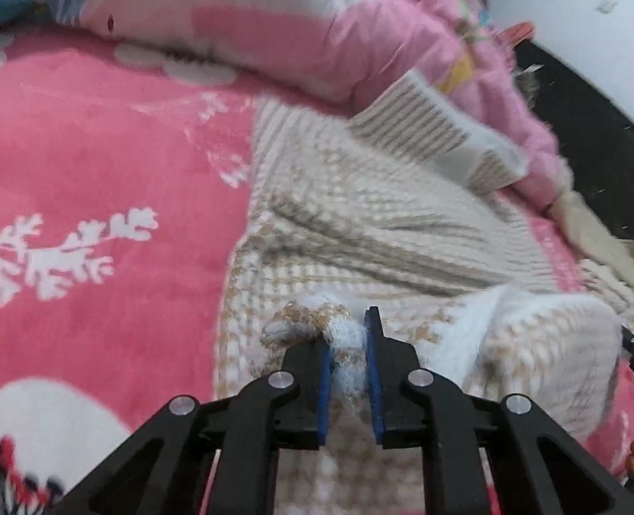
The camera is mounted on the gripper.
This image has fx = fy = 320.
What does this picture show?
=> A black two-jaw gripper is at a beige-and-white knitted garment lying on a pink patterned bed cover, with a heap of pink bedding behind it.
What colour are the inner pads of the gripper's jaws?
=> The inner pads are blue.
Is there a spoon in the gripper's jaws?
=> No, there is no spoon.
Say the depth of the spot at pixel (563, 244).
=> It's roughly 558 mm from the lens.
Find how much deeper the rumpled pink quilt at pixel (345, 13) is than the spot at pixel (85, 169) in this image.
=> By about 118 mm.
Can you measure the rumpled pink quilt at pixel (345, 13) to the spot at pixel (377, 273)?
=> Somewhere around 324 mm.
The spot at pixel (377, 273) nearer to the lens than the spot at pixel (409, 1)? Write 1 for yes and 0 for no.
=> 1
